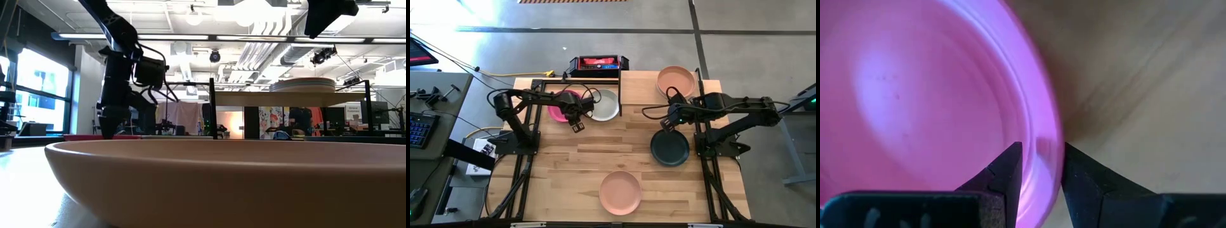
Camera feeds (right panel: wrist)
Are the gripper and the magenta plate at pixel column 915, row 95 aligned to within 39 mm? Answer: no
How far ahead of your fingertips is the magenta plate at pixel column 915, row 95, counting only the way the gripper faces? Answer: 0.7 in
